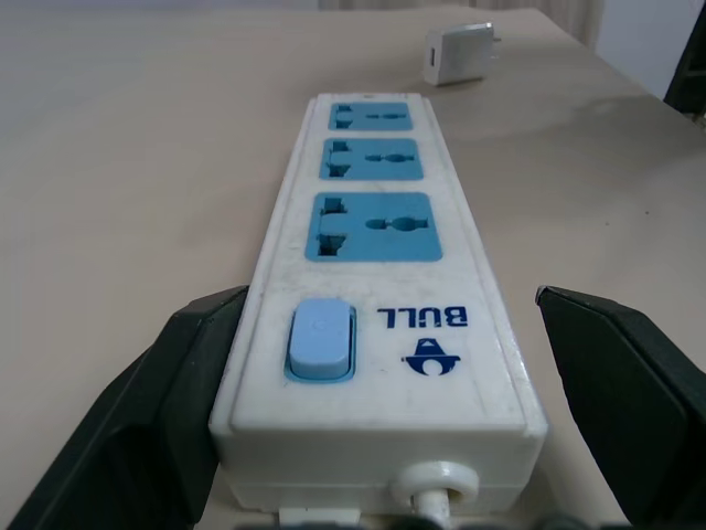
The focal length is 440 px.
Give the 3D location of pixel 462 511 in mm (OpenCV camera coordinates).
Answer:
(23, 51, 89)

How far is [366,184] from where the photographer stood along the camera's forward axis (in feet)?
0.462

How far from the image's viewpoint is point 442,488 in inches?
3.14

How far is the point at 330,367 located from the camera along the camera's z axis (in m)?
0.080

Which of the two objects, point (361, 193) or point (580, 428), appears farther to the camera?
point (361, 193)

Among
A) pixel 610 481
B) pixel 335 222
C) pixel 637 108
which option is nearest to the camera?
pixel 610 481

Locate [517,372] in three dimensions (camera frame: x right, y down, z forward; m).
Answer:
(0.032, 0.021, 0.083)

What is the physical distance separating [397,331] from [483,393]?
0.068 feet

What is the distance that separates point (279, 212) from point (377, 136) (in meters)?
0.066

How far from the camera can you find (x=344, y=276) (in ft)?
0.329

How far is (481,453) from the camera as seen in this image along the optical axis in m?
0.077

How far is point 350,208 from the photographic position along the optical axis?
0.129 m

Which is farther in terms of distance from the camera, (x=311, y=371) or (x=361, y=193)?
(x=361, y=193)

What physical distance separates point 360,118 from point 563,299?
0.135 meters

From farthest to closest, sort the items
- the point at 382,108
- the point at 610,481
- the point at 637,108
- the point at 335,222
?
the point at 637,108 → the point at 382,108 → the point at 335,222 → the point at 610,481

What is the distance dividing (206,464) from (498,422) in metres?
0.050

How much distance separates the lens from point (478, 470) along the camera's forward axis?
8.0 cm

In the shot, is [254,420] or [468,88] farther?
[468,88]

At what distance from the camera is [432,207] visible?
0.420ft

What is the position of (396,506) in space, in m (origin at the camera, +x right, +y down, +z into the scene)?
(0.009, 0.049, 0.089)

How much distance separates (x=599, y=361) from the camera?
0.250ft

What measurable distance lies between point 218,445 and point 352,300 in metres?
0.038

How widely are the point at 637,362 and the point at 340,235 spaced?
72 millimetres
